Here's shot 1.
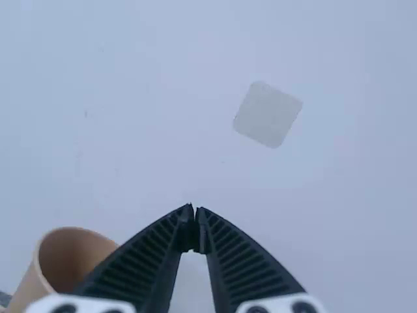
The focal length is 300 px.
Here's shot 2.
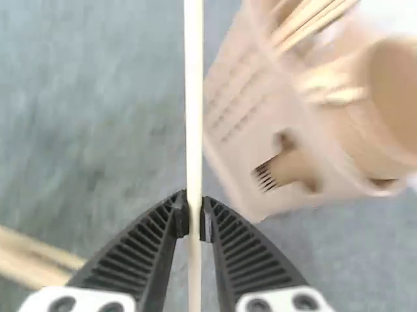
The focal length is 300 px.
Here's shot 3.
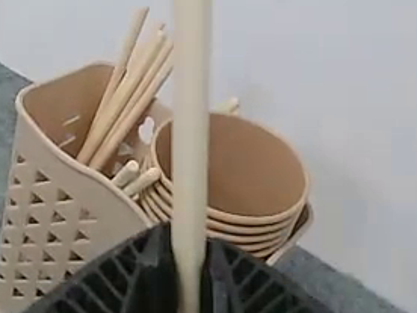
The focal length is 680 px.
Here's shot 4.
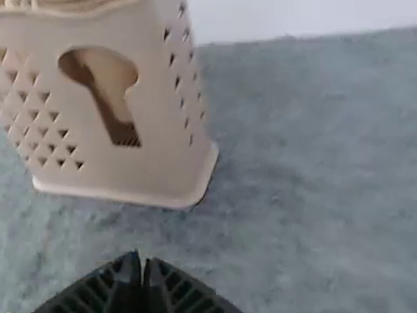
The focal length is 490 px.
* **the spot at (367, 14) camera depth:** 45 centimeters
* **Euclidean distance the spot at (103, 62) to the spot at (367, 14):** 28 centimeters
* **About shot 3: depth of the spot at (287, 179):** 34 centimeters
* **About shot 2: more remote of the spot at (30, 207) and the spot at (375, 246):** The spot at (375, 246)
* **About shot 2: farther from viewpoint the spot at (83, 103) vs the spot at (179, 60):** The spot at (179, 60)
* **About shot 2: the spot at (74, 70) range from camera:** 31 centimeters
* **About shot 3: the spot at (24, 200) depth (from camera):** 35 centimeters
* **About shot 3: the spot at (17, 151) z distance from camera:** 34 centimeters
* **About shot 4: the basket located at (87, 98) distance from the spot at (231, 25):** 23 centimeters
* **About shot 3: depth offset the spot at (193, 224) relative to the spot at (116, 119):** -25 centimeters
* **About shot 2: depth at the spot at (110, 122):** 30 centimeters
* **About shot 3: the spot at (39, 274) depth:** 38 centimeters
